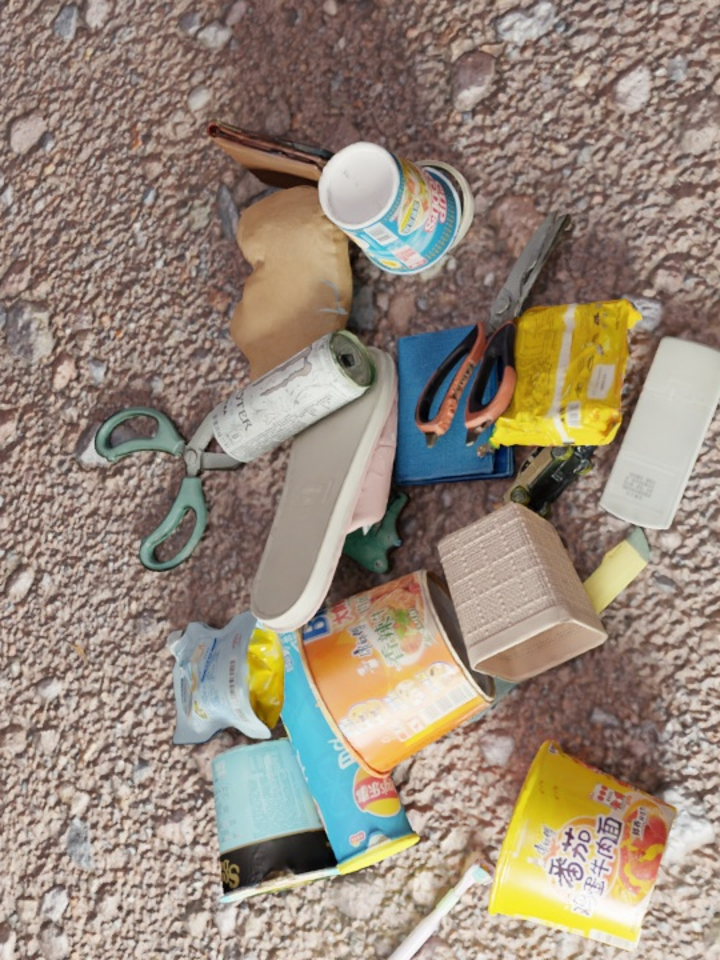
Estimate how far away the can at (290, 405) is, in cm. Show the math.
Edge pixels: (217, 445), (367, 350)
Physical size ≈ 15.1 cm
Apparent size = √((367 − 217)² + (445 − 350)²) = 178 px
Focal length ≈ 1220 px
Distance = focal length × physical size ÷ apparent size = 1220 × 15.1 ÷ 178 = 103.5 cm
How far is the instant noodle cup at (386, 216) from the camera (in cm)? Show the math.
Edge pixels: (319, 204), (474, 204)
Physical size ≈ 12.9 cm
Apparent size = 474 − 319 = 155 px
Distance = focal length × physical size ÷ apparent size = 1220 × 12.9 ÷ 155 = 101.5 cm
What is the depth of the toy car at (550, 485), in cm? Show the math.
Edge pixels: (590, 446), (532, 510)
Physical size ≈ 7.1 cm
Apparent size = √((590 − 532)² + (510 − 446)²) = 86 px
Distance = focal length × physical size ÷ apparent size = 1220 × 7.1 ÷ 86 = 100.7 cm
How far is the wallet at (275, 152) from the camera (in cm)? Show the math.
Edge pixels: (206, 133), (326, 164)
Physical size ≈ 11.1 cm
Apparent size = √((326 − 206)² + (164 − 133)²) = 124 px
Distance = focal length × physical size ÷ apparent size = 1220 × 11.1 ÷ 124 = 109.2 cm
